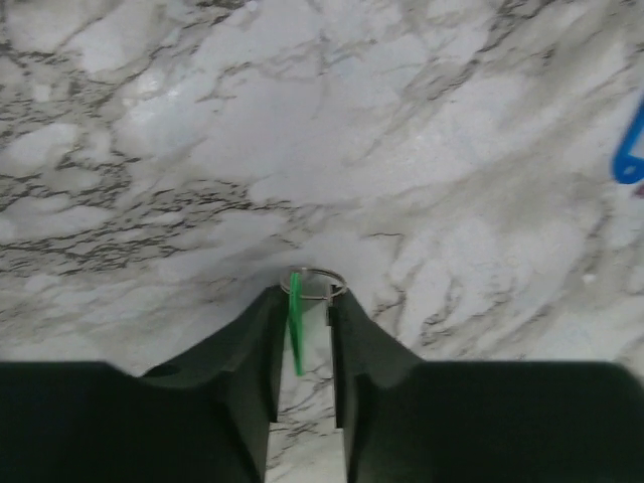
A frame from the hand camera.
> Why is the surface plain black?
The surface isn't plain black; it's whitish with grey marble-like veins.
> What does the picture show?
A dark two-fingered gripper is over a marbled surface, with a thin green strip and a small metallic loop between its fingertips and part of a blue object at the right edge.
> left/right distance from the fingertips to the point at (295, 327)
0.5 centimetres to the left or so.
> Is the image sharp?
No, it's somewhat blurry.
